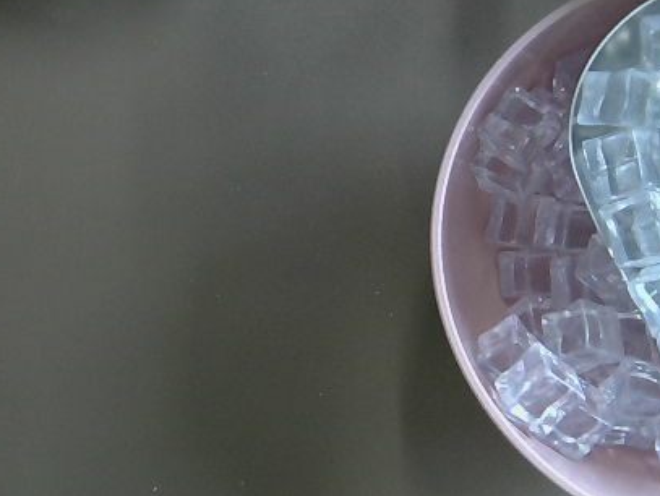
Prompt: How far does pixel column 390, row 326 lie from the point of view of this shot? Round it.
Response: 35 cm

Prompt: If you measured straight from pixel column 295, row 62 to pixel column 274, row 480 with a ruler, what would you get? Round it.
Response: 20 cm

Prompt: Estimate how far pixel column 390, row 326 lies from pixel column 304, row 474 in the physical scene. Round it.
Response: 8 cm

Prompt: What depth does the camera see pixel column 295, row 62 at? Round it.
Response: 37 cm

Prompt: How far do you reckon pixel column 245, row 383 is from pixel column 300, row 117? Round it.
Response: 13 cm

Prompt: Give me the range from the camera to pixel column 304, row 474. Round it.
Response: 35 cm

